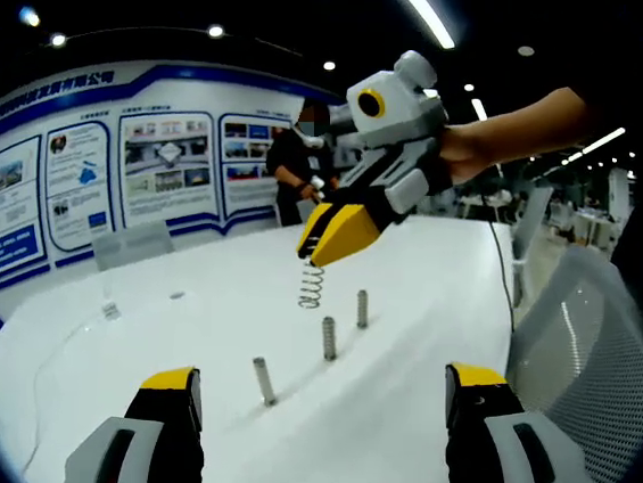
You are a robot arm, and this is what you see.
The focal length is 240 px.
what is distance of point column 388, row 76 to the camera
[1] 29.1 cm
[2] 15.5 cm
[2]
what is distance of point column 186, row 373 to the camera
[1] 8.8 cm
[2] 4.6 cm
[1]
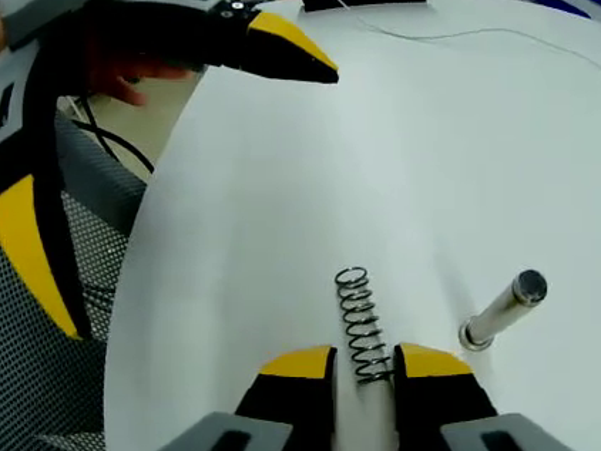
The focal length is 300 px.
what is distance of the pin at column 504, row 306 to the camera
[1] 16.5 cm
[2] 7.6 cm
[2]
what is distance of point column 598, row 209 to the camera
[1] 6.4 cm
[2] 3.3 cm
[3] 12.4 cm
[3]
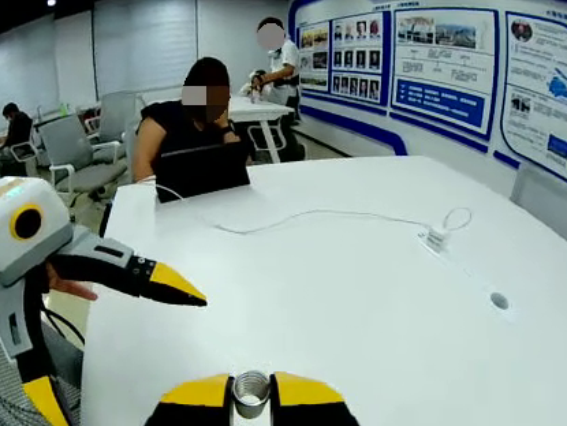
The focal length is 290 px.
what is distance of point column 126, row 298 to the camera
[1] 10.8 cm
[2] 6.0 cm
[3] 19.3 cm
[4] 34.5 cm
[4]
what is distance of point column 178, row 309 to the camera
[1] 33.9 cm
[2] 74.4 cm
[1]
